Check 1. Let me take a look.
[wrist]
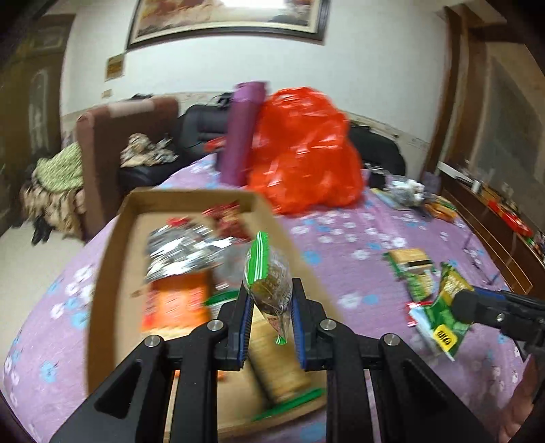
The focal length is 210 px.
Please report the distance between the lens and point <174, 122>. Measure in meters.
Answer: ~1.478 m
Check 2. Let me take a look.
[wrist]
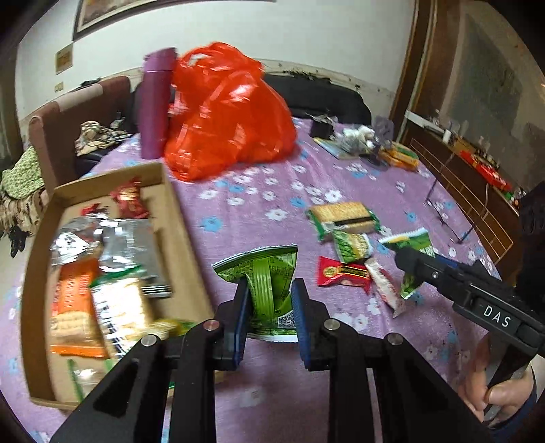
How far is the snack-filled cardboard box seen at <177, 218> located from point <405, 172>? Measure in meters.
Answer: ~0.549 m
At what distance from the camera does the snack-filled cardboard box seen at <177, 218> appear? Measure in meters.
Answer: ~0.203 m
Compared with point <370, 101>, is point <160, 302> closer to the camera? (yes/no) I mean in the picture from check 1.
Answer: yes
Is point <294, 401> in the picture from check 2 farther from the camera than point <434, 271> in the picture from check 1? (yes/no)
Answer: no
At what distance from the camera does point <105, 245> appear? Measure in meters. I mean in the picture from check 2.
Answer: ~0.163 m
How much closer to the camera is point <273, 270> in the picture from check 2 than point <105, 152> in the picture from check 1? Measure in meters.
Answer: 0.760 m
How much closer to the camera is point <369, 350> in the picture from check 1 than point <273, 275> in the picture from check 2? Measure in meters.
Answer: 0.054 m
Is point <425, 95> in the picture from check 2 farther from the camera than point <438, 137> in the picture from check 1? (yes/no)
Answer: no
